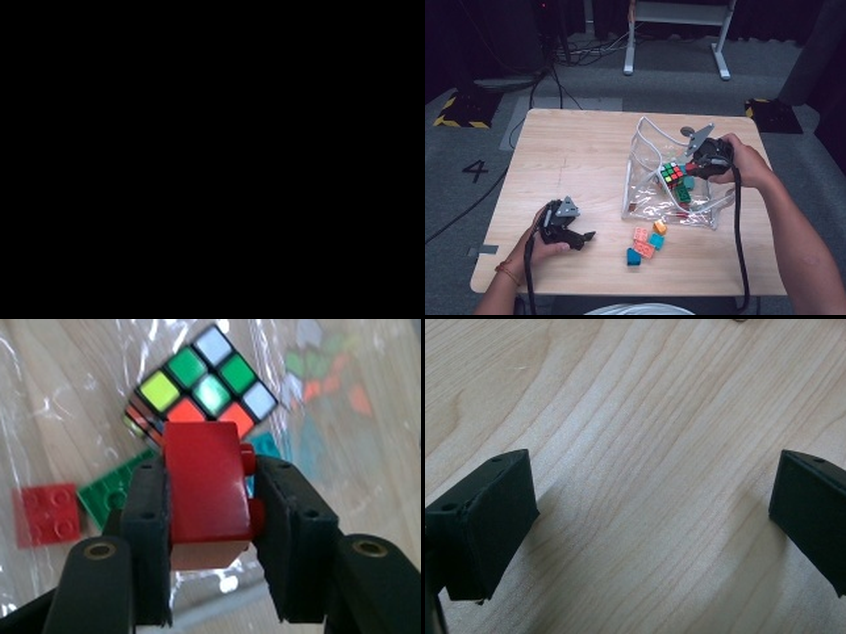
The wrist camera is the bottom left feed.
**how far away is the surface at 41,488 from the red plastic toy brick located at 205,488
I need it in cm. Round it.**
About 14 cm, straight-line.

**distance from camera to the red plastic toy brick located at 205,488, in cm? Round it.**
The red plastic toy brick located at 205,488 sits about 9 cm away.

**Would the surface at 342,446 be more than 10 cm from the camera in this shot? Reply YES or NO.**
YES

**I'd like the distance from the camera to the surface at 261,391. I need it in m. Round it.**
The depth is 0.20 m.

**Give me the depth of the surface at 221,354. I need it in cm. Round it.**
I'd estimate 19 cm.

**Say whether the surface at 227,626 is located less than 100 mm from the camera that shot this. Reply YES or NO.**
NO

